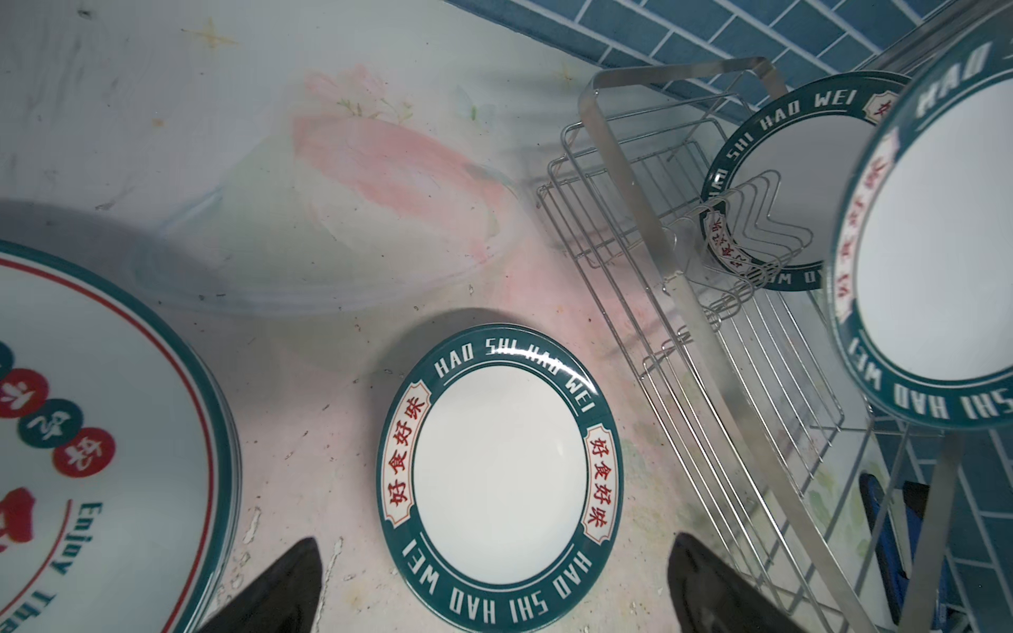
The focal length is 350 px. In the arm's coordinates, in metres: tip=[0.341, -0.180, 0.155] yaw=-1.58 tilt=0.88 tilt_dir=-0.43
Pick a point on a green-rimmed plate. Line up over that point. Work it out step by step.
Green-rimmed plate: at (807, 137)
Where the gripper would land: (392, 509)
Gap right in the picture: about 0.336 m
Gap up in the picture: about 0.295 m
Picture right, in the arm's axes = (cos(yaw), sin(yaw)) = (cos(-1.58), sin(-1.58)) = (-0.009, -1.000)
Picture up, in the arm's axes = (-sin(yaw), cos(yaw)) = (1.000, -0.009)
Move = gap right * picture right + gap up * picture up = 0.336 * (-0.009, -1.000) + 0.295 * (1.000, -0.009) = (0.292, -0.339) m
Goal = tip + move = (0.341, -0.180) + (0.292, -0.339) = (0.633, -0.519) m
Distance to move = sqrt(0.292^2 + (-0.339)^2) = 0.447 m
Lined up before the move (within 0.02 m)? 0.447 >= 0.02, so no
